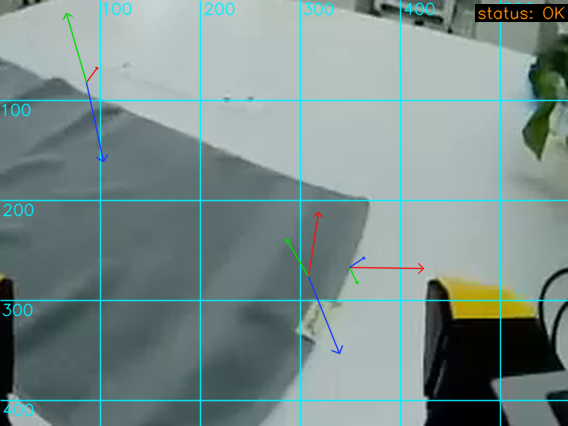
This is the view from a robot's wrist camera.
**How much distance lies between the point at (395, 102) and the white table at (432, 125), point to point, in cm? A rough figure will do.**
8 centimetres.

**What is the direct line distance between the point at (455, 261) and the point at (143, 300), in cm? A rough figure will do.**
28 centimetres.

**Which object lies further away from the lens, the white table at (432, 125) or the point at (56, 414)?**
The white table at (432, 125).

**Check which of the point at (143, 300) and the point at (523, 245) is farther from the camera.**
The point at (523, 245).

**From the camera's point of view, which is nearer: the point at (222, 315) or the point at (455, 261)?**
The point at (222, 315).

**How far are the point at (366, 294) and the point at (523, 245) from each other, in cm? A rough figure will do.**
20 centimetres.

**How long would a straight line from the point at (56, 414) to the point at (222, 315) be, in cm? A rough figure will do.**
15 centimetres.

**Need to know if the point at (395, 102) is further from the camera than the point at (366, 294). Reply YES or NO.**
YES.

